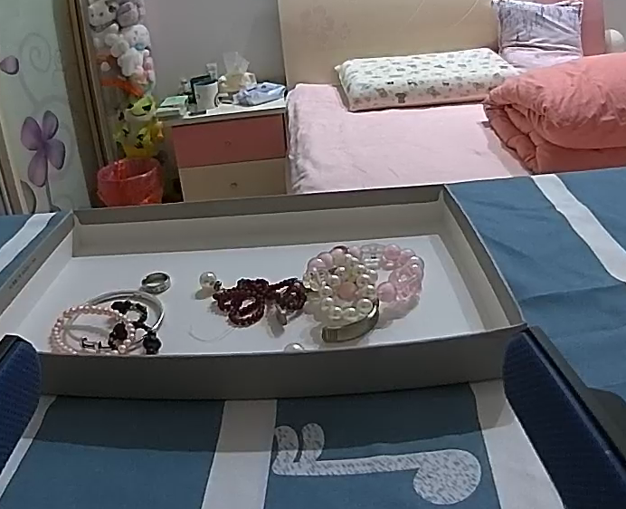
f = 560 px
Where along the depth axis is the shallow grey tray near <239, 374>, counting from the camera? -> approx. 28 centimetres
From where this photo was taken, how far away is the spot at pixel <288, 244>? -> approx. 45 centimetres
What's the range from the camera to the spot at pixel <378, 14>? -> approx. 215 centimetres
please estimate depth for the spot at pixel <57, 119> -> approx. 196 centimetres
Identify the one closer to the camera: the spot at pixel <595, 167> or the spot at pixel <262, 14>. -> the spot at pixel <595, 167>
